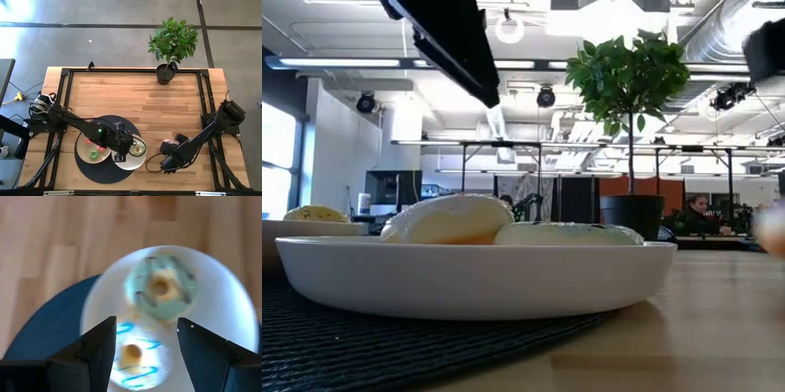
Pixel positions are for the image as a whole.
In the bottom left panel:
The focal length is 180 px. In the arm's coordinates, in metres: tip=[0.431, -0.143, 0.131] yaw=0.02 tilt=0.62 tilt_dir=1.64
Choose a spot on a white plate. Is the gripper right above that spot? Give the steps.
White plate: pixel (231, 321)
Spot straight below the gripper: (147, 333)
Gap right in the picture ≈ 0.105 m
Gap up in the picture ≈ 0.017 m
Picture right, in the arm's axes = (cos(yaw), sin(yaw)) = (cos(0.02), sin(0.02)) = (1.000, 0.020)
Picture up, in the arm's axes = (-sin(yaw), cos(yaw)) = (-0.020, 1.000)
Move = gap right * picture right + gap up * picture up = 0.105 * (1.000, 0.020) + 0.017 * (-0.020, 1.000) = (0.105, 0.019) m
New position = tip + move = (0.431, -0.143) + (0.105, 0.019) = (0.536, -0.124) m
Distance to move = sqrt(0.105^2 + 0.019^2) = 0.107 m
Lined up (within 0.02 m)? 0.107 >= 0.02, so no
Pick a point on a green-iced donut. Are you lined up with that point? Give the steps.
Green-iced donut: pixel (161, 289)
Spot straight below the gripper: (147, 333)
Gap right in the picture ≈ 0.019 m
Gap up in the picture ≈ 0.053 m
Picture right, in the arm's axes = (cos(yaw), sin(yaw)) = (cos(0.02), sin(0.02)) = (1.000, 0.020)
Picture up, in the arm's axes = (-sin(yaw), cos(yaw)) = (-0.020, 1.000)
Move = gap right * picture right + gap up * picture up = 0.019 * (1.000, 0.020) + 0.053 * (-0.020, 1.000) = (0.018, 0.053) m
New position = tip + move = (0.431, -0.143) + (0.018, 0.053) = (0.449, -0.090) m
Distance to move = sqrt(0.018^2 + 0.053^2) = 0.056 m
Lined up (within 0.02 m)? 0.056 >= 0.02, so no
